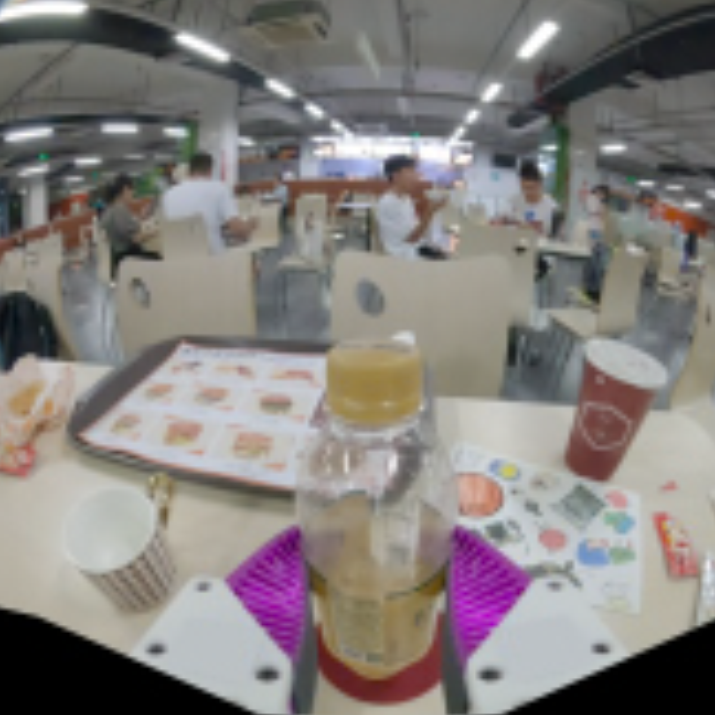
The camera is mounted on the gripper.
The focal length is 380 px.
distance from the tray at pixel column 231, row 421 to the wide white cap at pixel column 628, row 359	16.2 inches
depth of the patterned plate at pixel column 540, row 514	11.4 inches
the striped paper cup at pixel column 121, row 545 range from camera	8.8 inches
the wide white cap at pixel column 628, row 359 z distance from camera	11.6 inches
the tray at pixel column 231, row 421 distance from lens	15.9 inches
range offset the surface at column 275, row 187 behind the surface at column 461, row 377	218.8 inches
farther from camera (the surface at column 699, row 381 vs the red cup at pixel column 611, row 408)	the surface at column 699, row 381
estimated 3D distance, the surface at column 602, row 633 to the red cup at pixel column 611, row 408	11.2 inches
